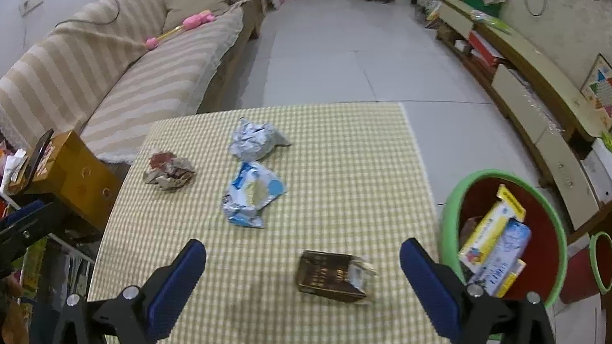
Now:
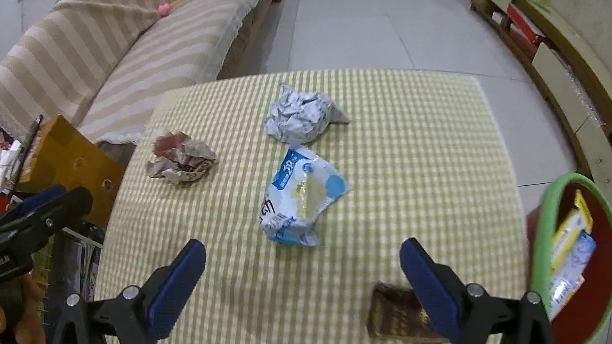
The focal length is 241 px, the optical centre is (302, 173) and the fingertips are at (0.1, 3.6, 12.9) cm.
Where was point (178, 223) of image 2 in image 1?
[165, 217]
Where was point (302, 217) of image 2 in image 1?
[249, 204]
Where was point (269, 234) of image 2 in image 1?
[228, 217]
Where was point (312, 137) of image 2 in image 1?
[262, 155]
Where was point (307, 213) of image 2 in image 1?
[253, 202]
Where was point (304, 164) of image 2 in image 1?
[253, 172]
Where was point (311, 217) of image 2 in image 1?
[256, 206]
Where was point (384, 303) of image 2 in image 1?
[308, 265]
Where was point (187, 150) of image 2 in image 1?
[175, 163]
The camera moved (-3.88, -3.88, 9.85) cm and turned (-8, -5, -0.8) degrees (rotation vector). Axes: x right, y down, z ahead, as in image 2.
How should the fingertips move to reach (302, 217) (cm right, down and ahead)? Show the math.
In image 1: (249, 204)
Lens distortion: small
With the camera's turn undone = (249, 204) rotated by (8, 5, 0.8) degrees = (271, 169)
Parallax in y = 169 - 217 = -48 px
Pixels from centre = 169 - 173 = -4 px
Depth = (focal length × move down - pixels from centre × move ahead) / parallax = (241 × (-3.88) - (-4) × 9.85) / (-48) = (-935.08 - (-39.4)) / (-48) = -895.68 / (-48) = 18.7 cm
Right of the camera = (x - centre x) × depth / focal length = (302 - 302) × 18.7 / 241 = 0.0 cm
Down from the camera = (y - centre y) × depth / focal length = (217 - 173) × 18.7 / 241 = 3.4 cm
From the fingertips = (right, down, depth) - fingertips = (0.0, 3.4, 18.7) - (0.1, 3.6, 12.9) = (-0.1, -0.2, 5.8) cm
Would closing now pinch that exact spot? no
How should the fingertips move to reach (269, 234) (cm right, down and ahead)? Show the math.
In image 1: (228, 217)
Lens distortion: small
With the camera's turn undone = (228, 217) rotated by (8, 5, 0.8) degrees = (251, 181)
Parallax in y = 181 - 234 = -53 px
Pixels from centre = 181 - 173 = 8 px
Depth = (focal length × move down - pixels from centre × move ahead) / parallax = (241 × (-3.88) - 8 × 9.85) / (-53) = (-935.08 - 78.8) / (-53) = -1013.88 / (-53) = 19.1 cm
Right of the camera ≈ -2.7 cm
Down from the camera ≈ 5.0 cm
From the fingertips = (right, down, depth) - fingertips = (-2.7, 5.0, 19.1) - (0.1, 3.6, 12.9) = (-2.8, 1.4, 6.2) cm
Would closing now pinch that exact spot? no
